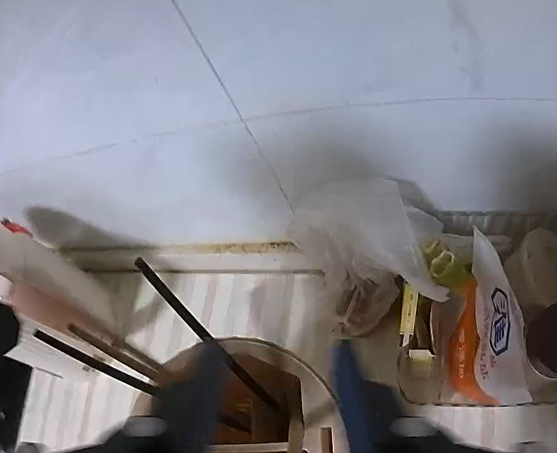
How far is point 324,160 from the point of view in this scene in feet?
1.005

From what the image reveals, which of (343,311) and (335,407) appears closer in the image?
(335,407)

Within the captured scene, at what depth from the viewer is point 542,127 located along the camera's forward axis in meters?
0.228

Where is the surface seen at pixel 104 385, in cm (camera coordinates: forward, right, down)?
(46.8, -23.1, 20.8)

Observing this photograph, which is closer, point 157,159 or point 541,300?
point 541,300

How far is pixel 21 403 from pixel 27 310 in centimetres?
31.2

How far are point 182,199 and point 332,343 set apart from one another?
21.5 centimetres

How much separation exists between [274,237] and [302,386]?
9.47 inches

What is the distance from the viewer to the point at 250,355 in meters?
0.228

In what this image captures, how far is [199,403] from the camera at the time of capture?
0.085m

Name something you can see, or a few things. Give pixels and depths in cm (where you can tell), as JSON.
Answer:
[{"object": "black chopstick", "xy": [207, 335]}, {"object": "pale wooden chopstick", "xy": [295, 448], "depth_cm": 18.6}]

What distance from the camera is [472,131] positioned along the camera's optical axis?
25.0 centimetres

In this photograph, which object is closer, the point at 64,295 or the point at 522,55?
the point at 522,55

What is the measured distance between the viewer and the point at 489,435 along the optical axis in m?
0.311

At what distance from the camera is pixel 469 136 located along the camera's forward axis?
254mm

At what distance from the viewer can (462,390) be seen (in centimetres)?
29.9

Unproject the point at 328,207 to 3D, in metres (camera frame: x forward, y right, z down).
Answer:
(0.313, 0.039, -0.015)

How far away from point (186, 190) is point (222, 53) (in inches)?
6.76
